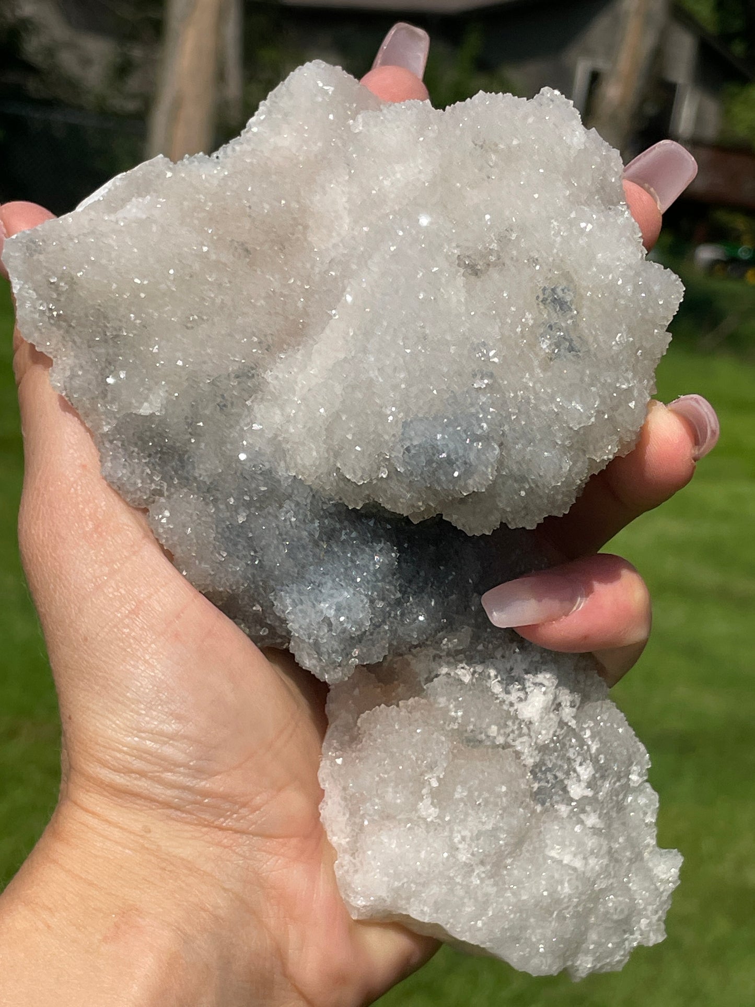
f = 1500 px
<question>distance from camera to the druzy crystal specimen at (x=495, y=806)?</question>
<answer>About 23.7 centimetres.</answer>
